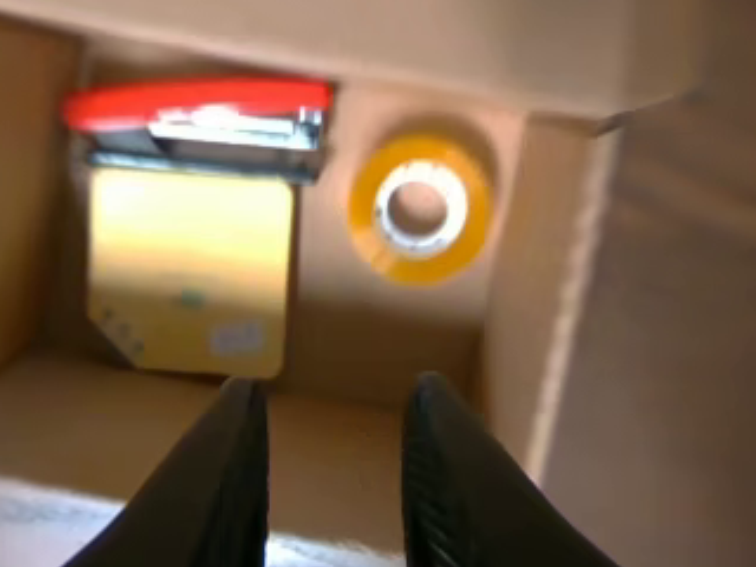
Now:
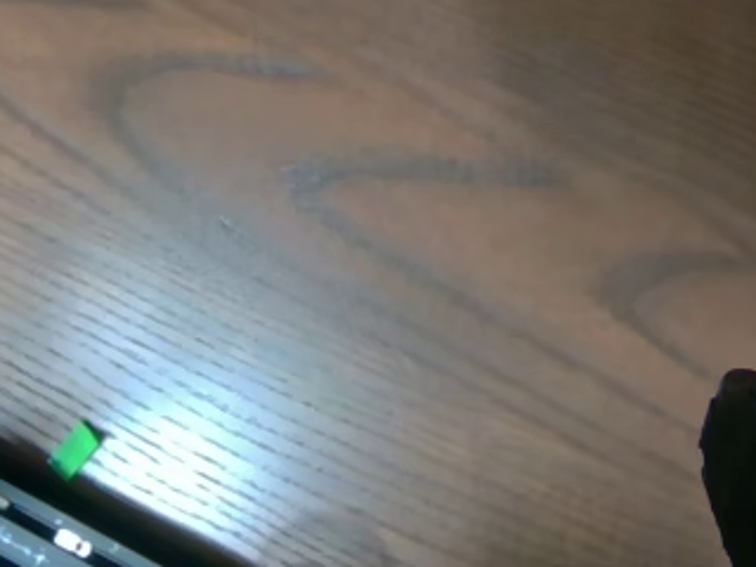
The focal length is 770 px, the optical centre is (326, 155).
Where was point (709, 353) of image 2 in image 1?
out of view
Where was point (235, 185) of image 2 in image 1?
out of view
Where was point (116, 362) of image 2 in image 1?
out of view
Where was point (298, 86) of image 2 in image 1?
out of view
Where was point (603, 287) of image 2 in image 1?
out of view
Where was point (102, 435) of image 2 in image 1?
out of view
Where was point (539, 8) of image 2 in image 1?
[585, 494]
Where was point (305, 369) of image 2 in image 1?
out of view
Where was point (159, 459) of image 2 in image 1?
out of view
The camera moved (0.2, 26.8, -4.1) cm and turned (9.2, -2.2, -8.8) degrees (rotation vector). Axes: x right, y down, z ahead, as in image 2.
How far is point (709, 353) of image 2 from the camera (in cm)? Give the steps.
Same point in image 1: out of view, so can't triangulate
Depth ~ 30.7 cm
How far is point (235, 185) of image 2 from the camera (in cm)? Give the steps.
Same point in image 1: out of view, so can't triangulate
Depth ~ 33.4 cm
